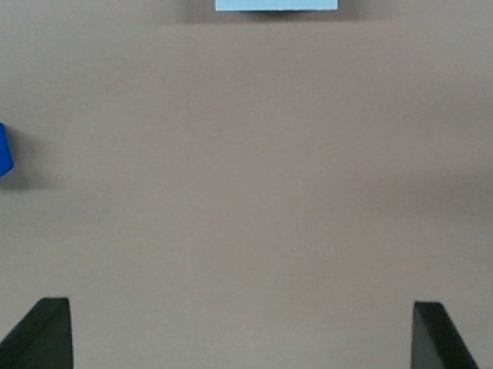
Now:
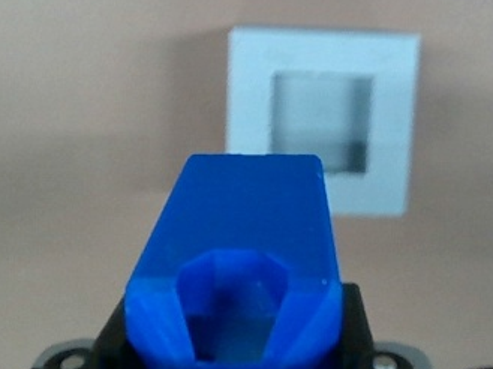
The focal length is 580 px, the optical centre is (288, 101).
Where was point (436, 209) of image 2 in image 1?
[381, 31]
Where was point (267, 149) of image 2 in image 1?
out of view
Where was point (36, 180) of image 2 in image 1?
[91, 19]
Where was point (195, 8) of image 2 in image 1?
out of view
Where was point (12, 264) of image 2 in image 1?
[78, 81]
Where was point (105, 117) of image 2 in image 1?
out of view
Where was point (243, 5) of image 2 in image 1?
out of view
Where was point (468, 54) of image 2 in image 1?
out of view
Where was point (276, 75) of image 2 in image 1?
out of view
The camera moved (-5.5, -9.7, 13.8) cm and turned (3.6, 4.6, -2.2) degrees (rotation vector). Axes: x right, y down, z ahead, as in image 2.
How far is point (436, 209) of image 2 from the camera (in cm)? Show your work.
Same point in image 1: (381, 31)
Lens distortion: small
Corrected for the turn = (381, 31) rotated by (-3.6, -4.6, 2.2) degrees = (335, 71)
Disparity in y = 71 - 209 = -138 px
Pixels from centre = 71 - 101 = -30 px
Depth = (focal length * move down - pixels from centre * move ahead) / disparity = (580 * (-9.7) - (-30) * 13.8) / (-138) = (-5626 - (-414)) / (-138) = -5212 / (-138) = 37.8 cm
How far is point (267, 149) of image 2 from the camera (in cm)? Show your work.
Same point in image 1: out of view, so can't triangulate
Depth: about 28.2 cm
